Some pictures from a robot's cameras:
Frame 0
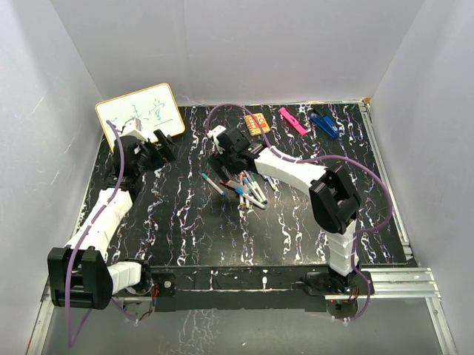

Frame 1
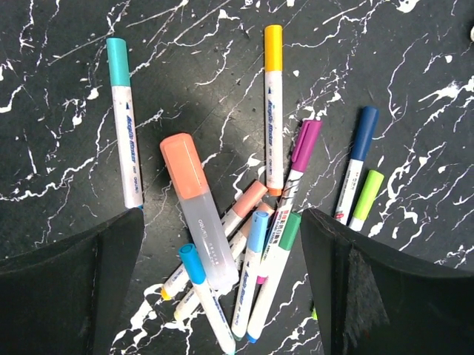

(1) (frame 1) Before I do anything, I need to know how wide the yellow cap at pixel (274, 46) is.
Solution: 13 mm
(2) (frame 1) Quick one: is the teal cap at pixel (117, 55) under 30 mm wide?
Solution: yes
